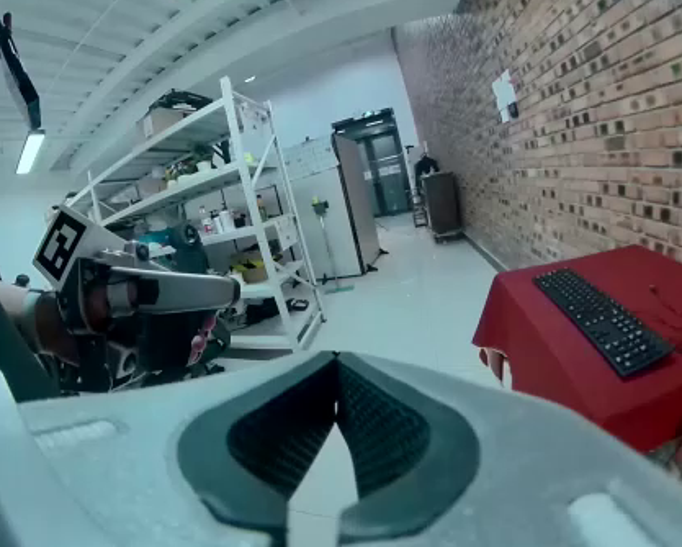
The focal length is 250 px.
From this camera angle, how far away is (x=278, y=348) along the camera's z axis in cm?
185.6

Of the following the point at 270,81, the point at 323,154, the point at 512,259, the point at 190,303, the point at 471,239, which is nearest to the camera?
the point at 190,303

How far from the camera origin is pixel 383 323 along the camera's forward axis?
204.3cm

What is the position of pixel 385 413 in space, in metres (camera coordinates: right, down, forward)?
(0.014, 0.046, 0.077)

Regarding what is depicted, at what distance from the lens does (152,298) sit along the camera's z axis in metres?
0.16

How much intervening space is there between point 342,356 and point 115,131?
3.89 metres

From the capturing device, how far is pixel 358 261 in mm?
3059

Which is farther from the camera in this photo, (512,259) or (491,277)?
(491,277)

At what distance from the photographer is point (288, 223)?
5.855 ft

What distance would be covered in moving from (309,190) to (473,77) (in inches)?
83.34

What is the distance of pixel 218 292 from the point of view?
0.632 ft

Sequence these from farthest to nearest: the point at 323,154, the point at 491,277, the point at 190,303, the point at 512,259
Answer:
the point at 323,154
the point at 491,277
the point at 512,259
the point at 190,303

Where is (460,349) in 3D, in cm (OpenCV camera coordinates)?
(76.3, 50.7, 151.6)

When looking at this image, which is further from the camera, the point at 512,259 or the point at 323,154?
the point at 323,154

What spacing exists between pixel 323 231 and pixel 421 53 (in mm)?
3130

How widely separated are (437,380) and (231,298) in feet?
0.57

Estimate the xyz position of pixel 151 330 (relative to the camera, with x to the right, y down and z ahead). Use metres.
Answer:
(-0.157, 0.053, 0.179)

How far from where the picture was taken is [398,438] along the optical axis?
7.2cm

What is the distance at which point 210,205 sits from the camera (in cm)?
238.9

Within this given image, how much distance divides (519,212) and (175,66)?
3443 millimetres

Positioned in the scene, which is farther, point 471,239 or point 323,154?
point 471,239

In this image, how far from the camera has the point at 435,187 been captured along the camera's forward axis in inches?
132.56

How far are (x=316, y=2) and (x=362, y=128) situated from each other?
145.26 inches
